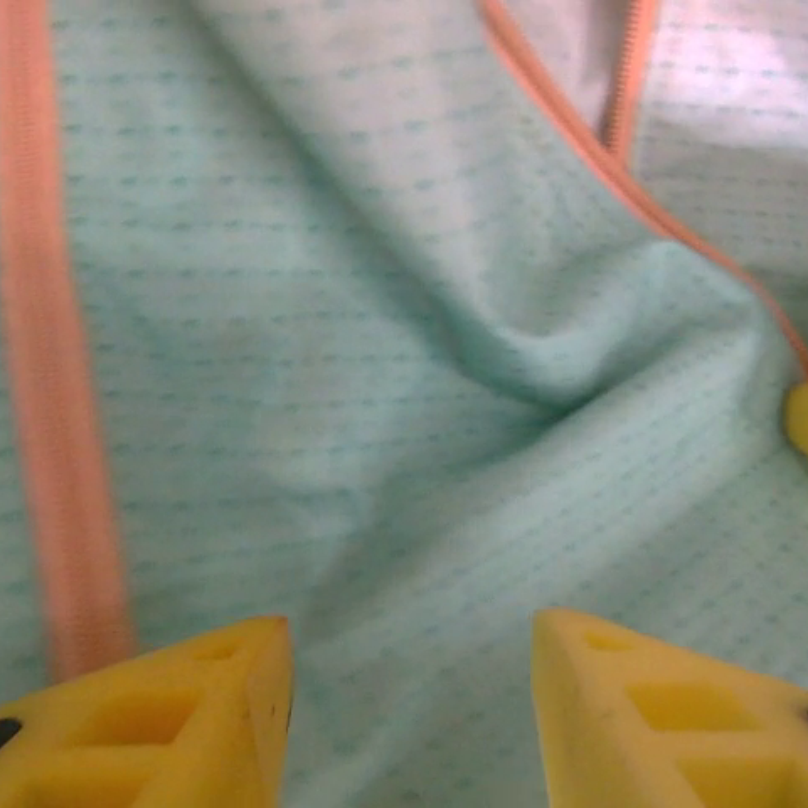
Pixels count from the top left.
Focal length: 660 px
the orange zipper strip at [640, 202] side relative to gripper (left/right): Right.
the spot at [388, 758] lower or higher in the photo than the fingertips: Lower.
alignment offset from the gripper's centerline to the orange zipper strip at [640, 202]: Right 0.06 meters, up 0.05 meters.
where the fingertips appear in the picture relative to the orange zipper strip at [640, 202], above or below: Below.
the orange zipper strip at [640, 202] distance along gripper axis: 0.11 meters.
